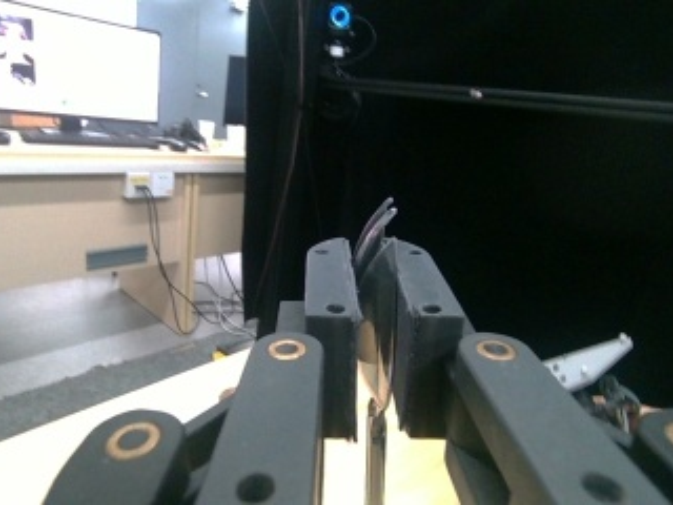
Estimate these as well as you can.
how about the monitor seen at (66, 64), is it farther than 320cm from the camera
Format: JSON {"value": false}
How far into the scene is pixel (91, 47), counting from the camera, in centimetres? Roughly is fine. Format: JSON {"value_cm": 160}
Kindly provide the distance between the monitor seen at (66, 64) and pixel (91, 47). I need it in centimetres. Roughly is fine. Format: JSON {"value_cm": 11}
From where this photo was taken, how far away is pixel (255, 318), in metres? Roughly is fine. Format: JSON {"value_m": 1.87}
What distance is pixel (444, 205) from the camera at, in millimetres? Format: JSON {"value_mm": 1394}
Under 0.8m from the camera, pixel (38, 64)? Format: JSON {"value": false}
